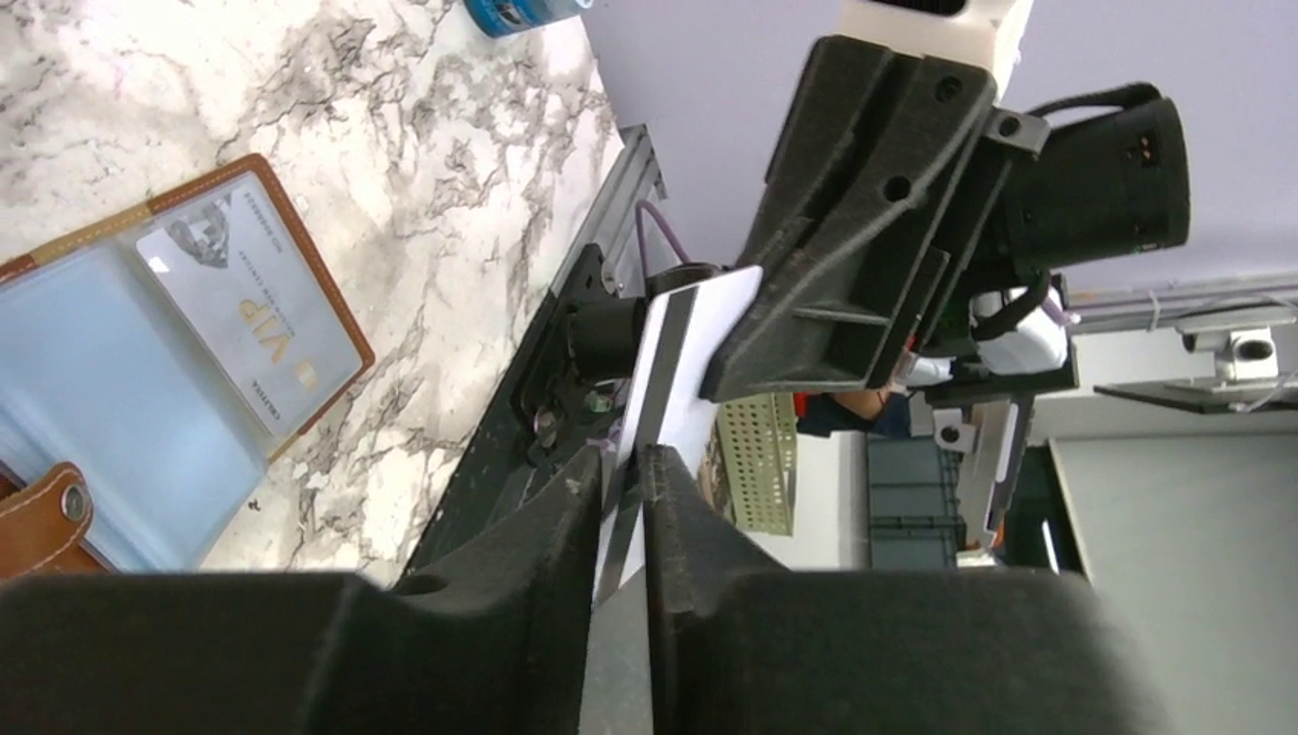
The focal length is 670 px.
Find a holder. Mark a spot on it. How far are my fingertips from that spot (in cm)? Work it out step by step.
Where the fingertips would meet: pixel (622, 458), depth ≈ 14.9 cm
Holder: pixel (184, 368), depth ≈ 22.4 cm
Ahead = object depth - fingertip depth = 22.4 - 14.9 = 7.5 cm
Right of the fingertips ≈ -15.3 cm
Down from the fingertips ≈ -2.1 cm
Distance = √(ahead² + right² + down²) = √(7.5² + (-15.3)² + (-2.1)²) = 17.2 cm
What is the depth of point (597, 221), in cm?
59.9
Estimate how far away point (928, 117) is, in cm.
18.8
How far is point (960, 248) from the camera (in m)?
0.214
